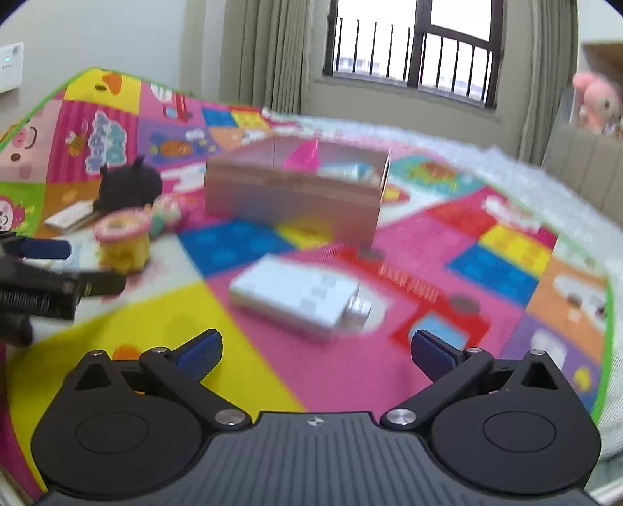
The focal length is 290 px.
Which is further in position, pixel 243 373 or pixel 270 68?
pixel 270 68

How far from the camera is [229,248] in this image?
0.261 metres

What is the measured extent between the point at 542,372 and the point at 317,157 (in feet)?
1.248

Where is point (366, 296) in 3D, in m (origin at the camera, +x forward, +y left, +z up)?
(0.220, -0.038, -0.024)

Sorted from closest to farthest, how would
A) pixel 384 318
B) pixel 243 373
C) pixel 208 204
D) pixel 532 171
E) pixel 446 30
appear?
pixel 243 373, pixel 384 318, pixel 208 204, pixel 532 171, pixel 446 30

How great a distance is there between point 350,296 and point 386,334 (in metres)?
0.037

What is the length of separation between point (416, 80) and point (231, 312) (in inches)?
84.21

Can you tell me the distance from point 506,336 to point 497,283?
76 mm

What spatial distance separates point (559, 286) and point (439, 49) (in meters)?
2.084

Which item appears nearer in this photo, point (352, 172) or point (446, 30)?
point (352, 172)

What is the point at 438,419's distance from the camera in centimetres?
5.3

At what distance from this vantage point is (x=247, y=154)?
0.369 metres

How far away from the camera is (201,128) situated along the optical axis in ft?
2.030

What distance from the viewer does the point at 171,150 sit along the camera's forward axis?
0.527m

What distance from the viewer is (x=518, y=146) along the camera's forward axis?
1.642 metres

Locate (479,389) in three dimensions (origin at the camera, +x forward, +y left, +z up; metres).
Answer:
(0.074, -0.051, -0.039)

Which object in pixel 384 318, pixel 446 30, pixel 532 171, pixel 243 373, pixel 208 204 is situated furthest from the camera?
pixel 446 30

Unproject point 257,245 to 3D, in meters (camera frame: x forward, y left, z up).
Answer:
(0.269, 0.055, 0.019)

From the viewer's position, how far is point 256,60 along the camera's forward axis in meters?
1.650

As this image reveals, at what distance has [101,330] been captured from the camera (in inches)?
6.26

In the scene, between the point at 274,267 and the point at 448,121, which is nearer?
the point at 274,267

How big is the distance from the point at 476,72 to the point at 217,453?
2.358 meters

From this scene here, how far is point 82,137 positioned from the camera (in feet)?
1.225
